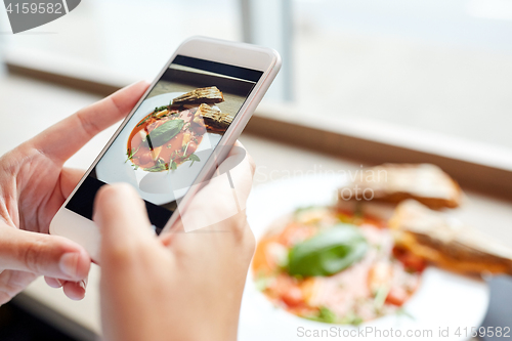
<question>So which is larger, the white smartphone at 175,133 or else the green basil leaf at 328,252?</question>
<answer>The white smartphone</answer>
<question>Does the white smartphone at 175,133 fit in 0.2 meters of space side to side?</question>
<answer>Yes</answer>
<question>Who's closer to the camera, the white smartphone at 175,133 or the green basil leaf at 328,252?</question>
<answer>The white smartphone</answer>
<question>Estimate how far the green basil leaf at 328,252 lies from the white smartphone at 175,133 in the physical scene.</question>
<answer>0.165 meters</answer>
